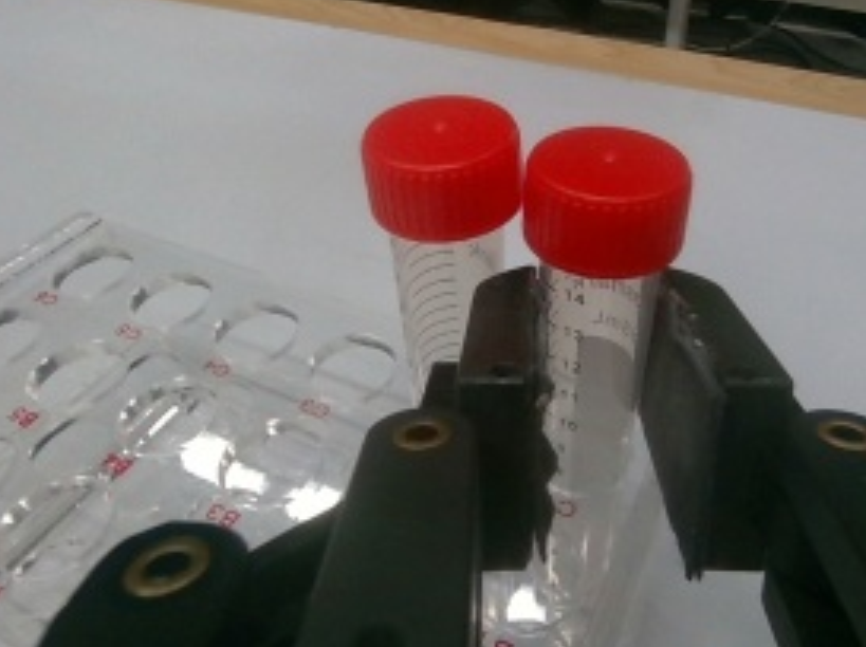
the red cap at pixel (439, 141) width across: 16 millimeters
